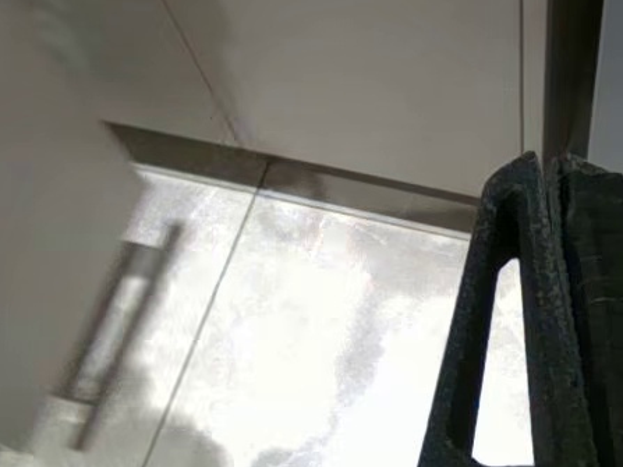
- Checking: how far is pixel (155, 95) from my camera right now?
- 0.968 metres.
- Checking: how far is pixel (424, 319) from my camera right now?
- 0.948 metres.
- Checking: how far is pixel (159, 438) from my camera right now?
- 0.967 metres.
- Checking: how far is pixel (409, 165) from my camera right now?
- 0.906 metres.
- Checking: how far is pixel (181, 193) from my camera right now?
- 1.072 metres.
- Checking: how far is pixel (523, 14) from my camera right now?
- 0.626 metres.
